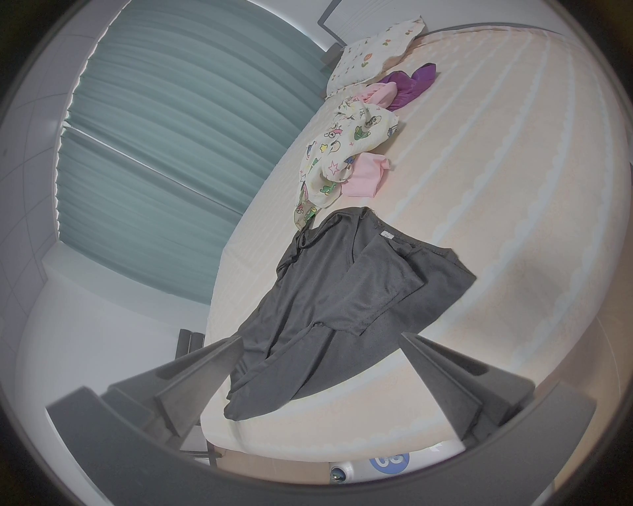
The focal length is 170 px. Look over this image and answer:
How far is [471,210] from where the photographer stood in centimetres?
15.3

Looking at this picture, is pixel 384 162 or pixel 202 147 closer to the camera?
pixel 384 162

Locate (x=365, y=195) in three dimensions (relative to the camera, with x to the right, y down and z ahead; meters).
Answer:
(0.090, -0.107, 0.302)

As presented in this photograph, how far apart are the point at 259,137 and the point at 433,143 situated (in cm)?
149.4

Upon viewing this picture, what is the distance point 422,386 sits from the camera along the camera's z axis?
12.6 cm

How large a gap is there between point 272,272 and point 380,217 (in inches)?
12.95

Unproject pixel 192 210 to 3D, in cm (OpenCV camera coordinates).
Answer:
(-125.9, -43.3, 147.3)

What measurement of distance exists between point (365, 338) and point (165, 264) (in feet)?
8.05

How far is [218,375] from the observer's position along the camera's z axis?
0.207ft

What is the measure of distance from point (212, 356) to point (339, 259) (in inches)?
9.66

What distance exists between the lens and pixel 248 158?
1.35 metres

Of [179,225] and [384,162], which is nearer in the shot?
[384,162]

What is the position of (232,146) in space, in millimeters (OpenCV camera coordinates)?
(-731, -927, 1242)

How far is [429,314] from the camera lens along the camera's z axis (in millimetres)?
150

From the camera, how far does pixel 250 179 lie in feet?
4.85

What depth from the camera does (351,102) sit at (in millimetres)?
338

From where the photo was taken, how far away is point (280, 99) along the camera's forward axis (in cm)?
111.5

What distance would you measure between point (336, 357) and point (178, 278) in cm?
251.1

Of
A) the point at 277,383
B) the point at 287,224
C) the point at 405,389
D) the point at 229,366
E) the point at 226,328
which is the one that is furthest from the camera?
the point at 226,328

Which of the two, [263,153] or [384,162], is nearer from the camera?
[384,162]

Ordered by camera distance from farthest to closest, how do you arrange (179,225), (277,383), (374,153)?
(179,225) → (374,153) → (277,383)

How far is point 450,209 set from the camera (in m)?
0.18

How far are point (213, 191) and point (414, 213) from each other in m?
1.74
